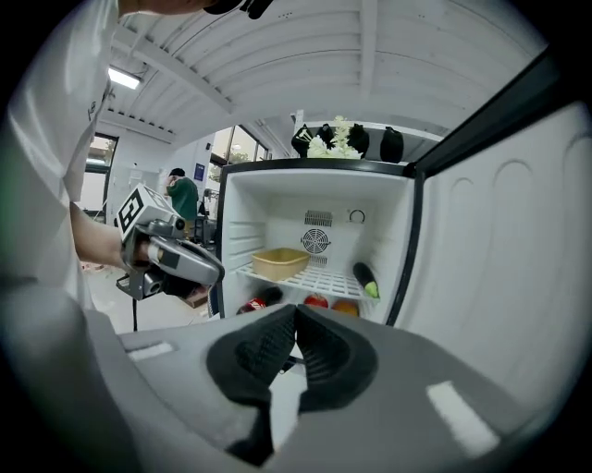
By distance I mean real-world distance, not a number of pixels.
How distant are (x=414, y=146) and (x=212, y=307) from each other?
1654 millimetres

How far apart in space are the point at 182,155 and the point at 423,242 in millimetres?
4468

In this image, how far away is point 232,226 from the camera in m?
0.326

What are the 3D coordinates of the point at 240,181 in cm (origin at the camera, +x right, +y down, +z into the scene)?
(-13.4, -12.7, 30.9)

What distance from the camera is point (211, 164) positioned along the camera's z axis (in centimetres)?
387.9

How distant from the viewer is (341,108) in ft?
4.610

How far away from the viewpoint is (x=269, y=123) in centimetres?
439.4

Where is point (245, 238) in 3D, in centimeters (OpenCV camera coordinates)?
(-14.6, 1.2, 38.3)

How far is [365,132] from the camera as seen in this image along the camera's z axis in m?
0.698

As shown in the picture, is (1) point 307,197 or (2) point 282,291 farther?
(2) point 282,291

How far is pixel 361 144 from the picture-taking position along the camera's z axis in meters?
0.728

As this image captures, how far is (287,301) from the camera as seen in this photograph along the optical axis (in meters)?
0.492

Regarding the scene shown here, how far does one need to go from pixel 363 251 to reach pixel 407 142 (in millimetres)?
1058

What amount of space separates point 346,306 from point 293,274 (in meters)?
0.208

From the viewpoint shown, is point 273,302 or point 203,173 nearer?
point 273,302

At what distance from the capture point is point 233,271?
343 mm

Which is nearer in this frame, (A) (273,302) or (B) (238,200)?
(B) (238,200)
